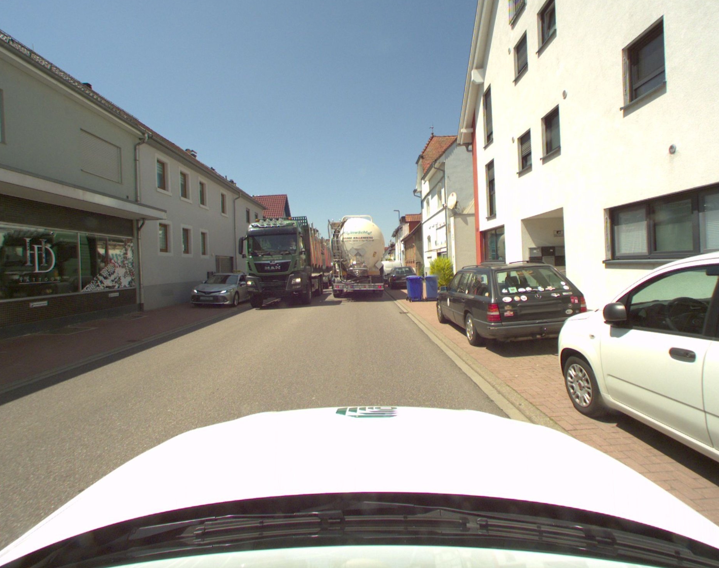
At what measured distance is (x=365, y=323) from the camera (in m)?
10.0

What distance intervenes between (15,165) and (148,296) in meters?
6.57

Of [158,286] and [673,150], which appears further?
[158,286]

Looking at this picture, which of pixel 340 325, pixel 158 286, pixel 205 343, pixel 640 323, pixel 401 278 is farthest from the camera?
pixel 401 278

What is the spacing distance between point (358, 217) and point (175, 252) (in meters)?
8.45

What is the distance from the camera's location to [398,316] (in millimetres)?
11173

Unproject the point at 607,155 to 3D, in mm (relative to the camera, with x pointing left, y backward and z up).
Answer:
(-5059, -7492, 2602)

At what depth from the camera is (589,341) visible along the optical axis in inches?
135

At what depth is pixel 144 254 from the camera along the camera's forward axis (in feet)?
47.8

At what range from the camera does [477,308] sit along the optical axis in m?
6.38

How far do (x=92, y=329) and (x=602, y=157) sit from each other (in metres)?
13.3

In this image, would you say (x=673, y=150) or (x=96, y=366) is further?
(x=96, y=366)

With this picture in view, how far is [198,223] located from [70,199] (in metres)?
9.94

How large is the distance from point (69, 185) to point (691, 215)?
13198 mm

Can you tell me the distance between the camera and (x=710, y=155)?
5257 millimetres

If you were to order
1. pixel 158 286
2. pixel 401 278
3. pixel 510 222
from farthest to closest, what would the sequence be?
pixel 401 278 → pixel 158 286 → pixel 510 222

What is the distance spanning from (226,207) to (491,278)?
21124 millimetres

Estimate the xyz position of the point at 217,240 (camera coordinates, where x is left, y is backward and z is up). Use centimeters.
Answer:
(843, -2224, 257)

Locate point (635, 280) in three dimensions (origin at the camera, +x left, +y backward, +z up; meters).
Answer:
(-2.19, -2.96, 0.03)

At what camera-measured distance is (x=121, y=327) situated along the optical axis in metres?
10.8

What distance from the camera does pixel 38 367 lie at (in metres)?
6.60

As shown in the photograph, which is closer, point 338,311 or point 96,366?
point 96,366

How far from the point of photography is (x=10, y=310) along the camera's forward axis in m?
8.96
